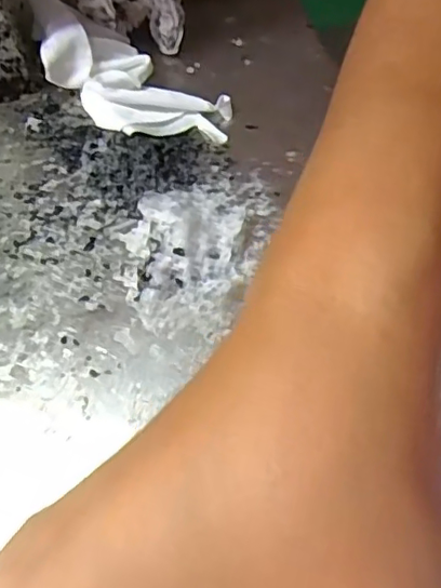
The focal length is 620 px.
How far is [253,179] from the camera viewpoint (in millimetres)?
285

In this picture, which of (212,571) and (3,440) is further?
(3,440)

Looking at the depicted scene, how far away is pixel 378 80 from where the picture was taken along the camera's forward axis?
0.484ft

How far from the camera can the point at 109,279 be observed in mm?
265

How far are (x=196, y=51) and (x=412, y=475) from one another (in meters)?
0.287

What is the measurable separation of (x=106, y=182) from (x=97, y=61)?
2.70 inches

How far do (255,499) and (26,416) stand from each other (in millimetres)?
168

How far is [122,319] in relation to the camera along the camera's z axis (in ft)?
0.834

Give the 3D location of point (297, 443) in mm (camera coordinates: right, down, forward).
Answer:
(12, 23, 96)

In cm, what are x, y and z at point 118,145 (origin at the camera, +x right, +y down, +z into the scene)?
(-4.8, -7.0, 29.0)

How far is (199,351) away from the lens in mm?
246

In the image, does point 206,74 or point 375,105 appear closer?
point 375,105

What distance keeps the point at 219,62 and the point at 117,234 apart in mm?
120

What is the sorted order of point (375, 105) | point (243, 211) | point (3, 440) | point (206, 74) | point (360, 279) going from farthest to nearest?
1. point (206, 74)
2. point (243, 211)
3. point (3, 440)
4. point (375, 105)
5. point (360, 279)

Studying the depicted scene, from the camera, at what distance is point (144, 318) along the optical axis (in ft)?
0.829

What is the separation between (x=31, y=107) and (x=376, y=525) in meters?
0.287

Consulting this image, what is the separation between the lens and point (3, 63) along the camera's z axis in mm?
308

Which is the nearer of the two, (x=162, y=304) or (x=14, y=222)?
(x=162, y=304)

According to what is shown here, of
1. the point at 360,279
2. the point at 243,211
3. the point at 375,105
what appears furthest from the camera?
the point at 243,211

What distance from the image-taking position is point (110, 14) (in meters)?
0.313

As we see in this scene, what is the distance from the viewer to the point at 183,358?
0.804 ft

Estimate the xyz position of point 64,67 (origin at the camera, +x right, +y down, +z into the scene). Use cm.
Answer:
(-7.7, -11.2, 30.7)

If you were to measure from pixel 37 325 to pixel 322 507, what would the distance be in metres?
0.188
